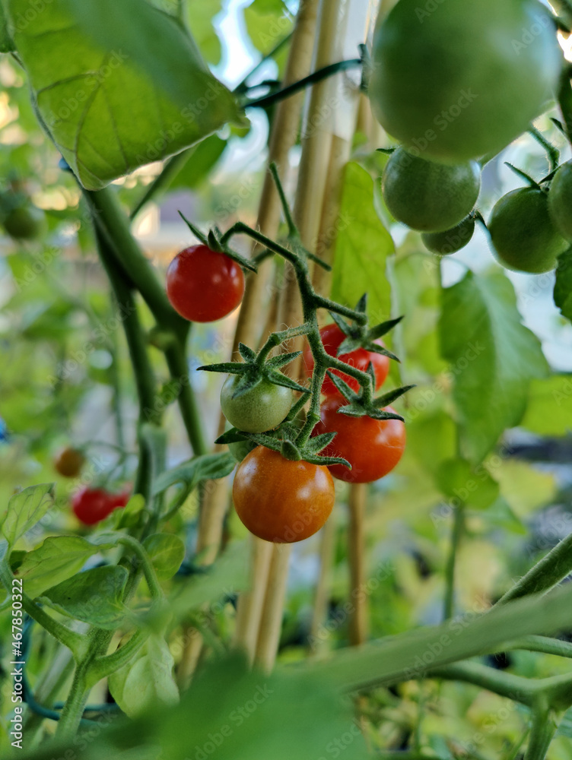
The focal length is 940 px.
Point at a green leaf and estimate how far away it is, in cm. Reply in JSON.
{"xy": [487, 358], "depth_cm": 34.9}
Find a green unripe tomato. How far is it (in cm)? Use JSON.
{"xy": [429, 191], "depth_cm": 21.4}
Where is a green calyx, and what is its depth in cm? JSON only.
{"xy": [367, 400], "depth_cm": 24.5}
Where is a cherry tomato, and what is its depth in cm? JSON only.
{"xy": [281, 496], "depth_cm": 22.6}
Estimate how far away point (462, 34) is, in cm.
17.6
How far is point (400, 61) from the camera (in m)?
0.18
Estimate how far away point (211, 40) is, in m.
0.46
